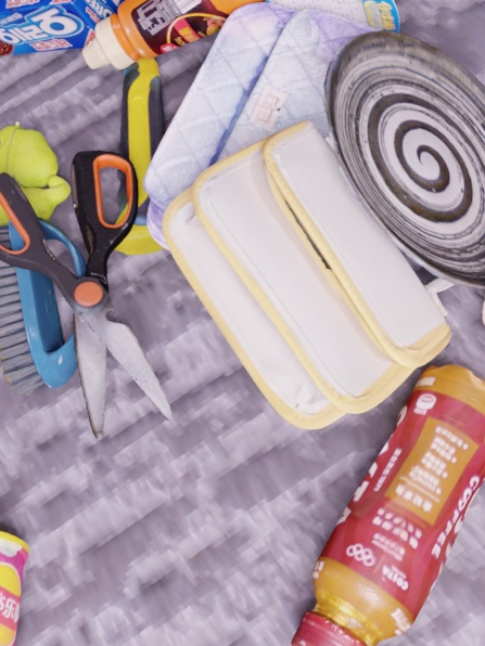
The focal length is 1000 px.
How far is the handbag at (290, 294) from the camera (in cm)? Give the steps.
Endpoints: (217, 161), (385, 399)
Actual span ≈ 17.3 cm
Span in the image = √((385 - 217)² + (399 - 161)²) = 291 px
Depth = focal length · actual span / span in the image = 1000 · 17.3 / 291 = 59.5 cm
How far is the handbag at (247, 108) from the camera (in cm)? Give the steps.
Endpoints: (290, 8), (161, 245)
Actual span ≈ 18.5 cm
Span in the image = √((290 - 161)² + (245 - 8)²) = 270 px
Depth = focal length · actual span / span in the image = 1000 · 18.5 / 270 = 68.5 cm
